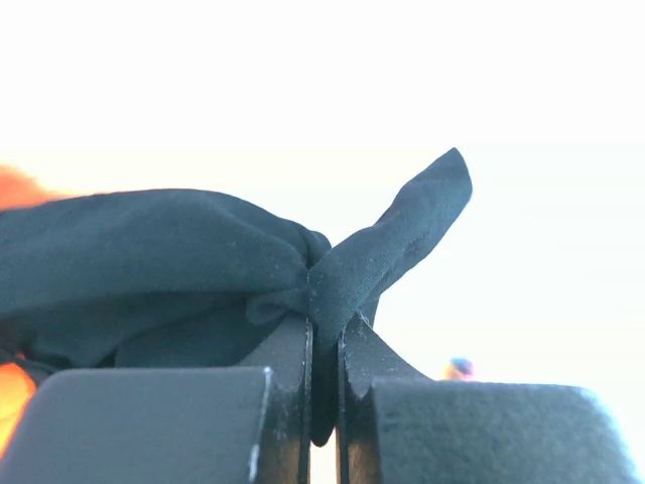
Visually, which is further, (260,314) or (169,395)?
(260,314)

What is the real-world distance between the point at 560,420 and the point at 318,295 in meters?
0.081

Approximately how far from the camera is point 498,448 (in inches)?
1.17

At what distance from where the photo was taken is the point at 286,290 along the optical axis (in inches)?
4.63

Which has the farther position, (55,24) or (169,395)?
(55,24)

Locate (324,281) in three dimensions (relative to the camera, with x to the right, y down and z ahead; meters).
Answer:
(-0.001, 0.010, 0.109)

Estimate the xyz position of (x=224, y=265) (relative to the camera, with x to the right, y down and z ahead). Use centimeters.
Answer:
(-3.4, 0.7, 12.6)

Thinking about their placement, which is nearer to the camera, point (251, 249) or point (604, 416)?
point (604, 416)

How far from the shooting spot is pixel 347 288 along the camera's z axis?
106 mm

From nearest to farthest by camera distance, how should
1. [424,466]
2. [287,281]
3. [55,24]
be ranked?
[424,466]
[287,281]
[55,24]

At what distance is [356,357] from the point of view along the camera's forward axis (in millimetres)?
84

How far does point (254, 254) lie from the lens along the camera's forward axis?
124 mm

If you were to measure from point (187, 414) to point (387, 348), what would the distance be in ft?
0.210

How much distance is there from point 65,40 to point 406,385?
473 millimetres

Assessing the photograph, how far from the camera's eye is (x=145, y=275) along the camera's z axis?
0.129 meters

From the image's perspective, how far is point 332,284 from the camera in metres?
0.107

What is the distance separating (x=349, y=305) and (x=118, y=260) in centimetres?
8.1

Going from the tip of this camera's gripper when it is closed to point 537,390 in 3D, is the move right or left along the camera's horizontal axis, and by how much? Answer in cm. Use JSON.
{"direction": "right", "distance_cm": 1.9}

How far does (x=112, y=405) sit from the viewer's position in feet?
0.104

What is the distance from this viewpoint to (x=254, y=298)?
12.4 cm

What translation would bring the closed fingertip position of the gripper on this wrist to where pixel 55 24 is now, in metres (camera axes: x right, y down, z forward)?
(-0.244, -0.218, 0.200)

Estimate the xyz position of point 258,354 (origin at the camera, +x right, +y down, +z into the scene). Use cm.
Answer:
(-1.5, 2.4, 8.5)

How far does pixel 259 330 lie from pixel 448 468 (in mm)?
106

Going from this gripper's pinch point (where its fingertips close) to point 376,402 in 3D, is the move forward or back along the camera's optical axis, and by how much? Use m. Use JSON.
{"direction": "back", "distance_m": 0.115}

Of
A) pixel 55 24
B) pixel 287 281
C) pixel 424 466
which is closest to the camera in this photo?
pixel 424 466

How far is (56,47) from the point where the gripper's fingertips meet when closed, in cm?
40.1

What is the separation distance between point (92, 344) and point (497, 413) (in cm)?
15.1
